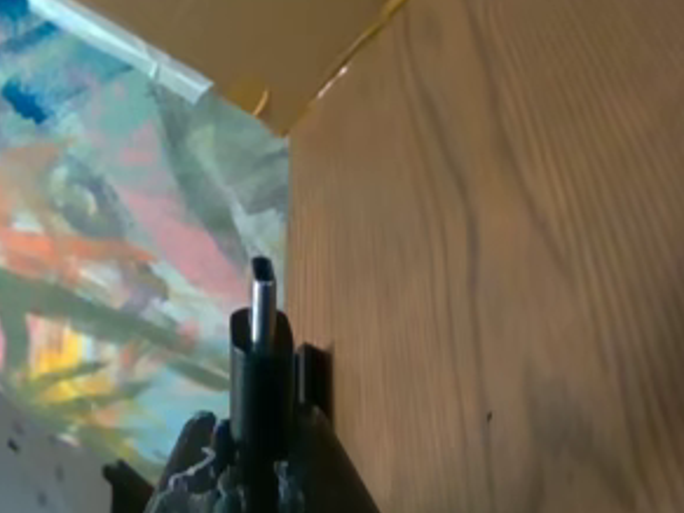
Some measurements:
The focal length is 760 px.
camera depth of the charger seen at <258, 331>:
9cm
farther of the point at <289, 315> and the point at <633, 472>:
the point at <289, 315>
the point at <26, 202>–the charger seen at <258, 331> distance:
98cm
